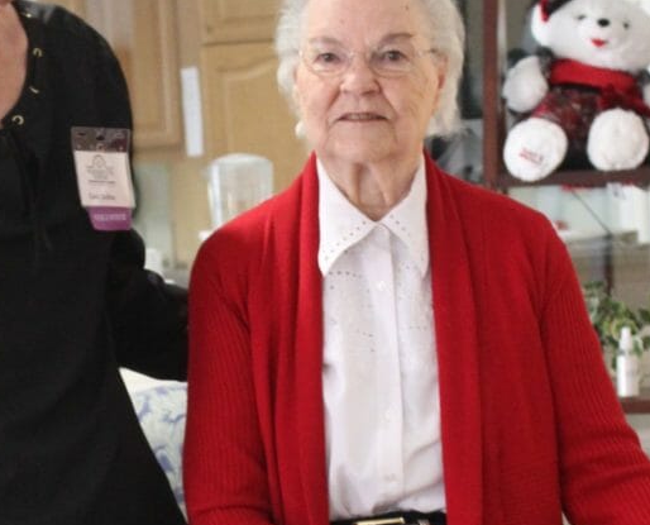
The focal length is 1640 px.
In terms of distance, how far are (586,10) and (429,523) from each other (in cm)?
152

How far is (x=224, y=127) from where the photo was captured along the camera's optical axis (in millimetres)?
3479

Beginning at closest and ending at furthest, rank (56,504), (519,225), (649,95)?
1. (56,504)
2. (519,225)
3. (649,95)

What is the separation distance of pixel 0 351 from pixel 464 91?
2.02 m

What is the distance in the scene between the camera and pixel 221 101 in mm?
3474

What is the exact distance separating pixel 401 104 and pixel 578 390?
15.8 inches

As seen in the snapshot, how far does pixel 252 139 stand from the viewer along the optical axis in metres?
3.49

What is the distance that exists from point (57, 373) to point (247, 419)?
31 centimetres

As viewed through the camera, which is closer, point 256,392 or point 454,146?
point 256,392

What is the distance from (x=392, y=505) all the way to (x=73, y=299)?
1.54ft

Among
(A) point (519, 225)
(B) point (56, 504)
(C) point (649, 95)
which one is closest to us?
(B) point (56, 504)

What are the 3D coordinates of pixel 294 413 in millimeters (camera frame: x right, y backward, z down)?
(-36, -1907, 174)

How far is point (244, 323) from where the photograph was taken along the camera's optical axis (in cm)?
197

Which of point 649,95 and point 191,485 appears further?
point 649,95

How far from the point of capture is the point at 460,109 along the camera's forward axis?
3541 mm

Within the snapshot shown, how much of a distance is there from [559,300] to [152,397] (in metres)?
0.66

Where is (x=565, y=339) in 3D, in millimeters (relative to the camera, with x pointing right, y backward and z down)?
(288, -1995, 92)

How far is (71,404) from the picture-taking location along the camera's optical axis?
68.5 inches

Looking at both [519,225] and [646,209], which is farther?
[646,209]

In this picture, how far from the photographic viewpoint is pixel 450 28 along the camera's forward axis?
2.02 m

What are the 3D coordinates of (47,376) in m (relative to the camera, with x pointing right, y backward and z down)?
(-0.29, -1.70, 0.12)

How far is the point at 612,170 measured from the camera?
314 cm

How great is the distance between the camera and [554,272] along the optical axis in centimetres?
202
